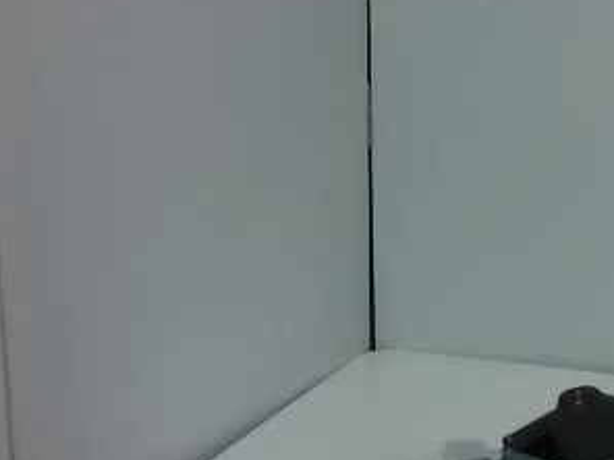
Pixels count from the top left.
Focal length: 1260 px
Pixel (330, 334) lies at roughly 0.917 m from the camera.
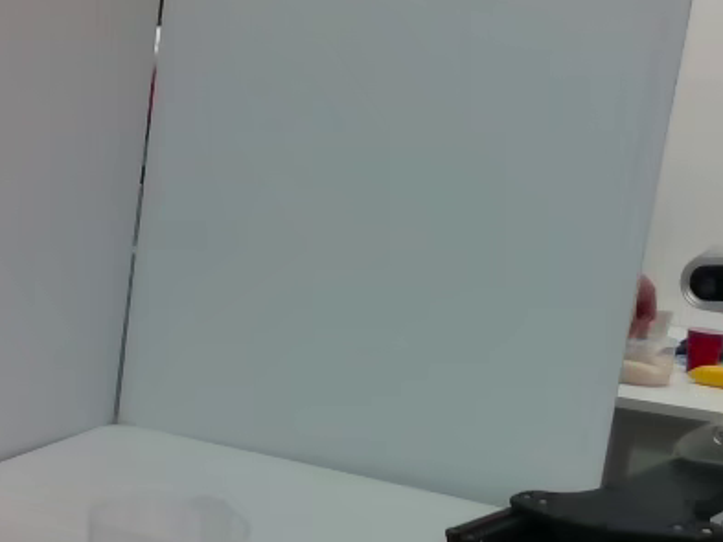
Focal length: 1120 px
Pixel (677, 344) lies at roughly 2.301 m from the camera.
